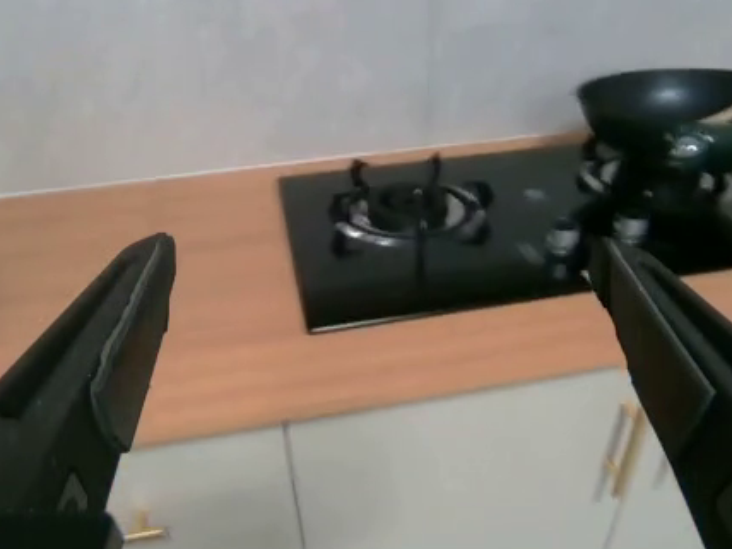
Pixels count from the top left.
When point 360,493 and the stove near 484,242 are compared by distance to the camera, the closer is point 360,493.
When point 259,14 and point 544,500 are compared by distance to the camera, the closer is point 544,500.
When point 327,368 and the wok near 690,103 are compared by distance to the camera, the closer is point 327,368.
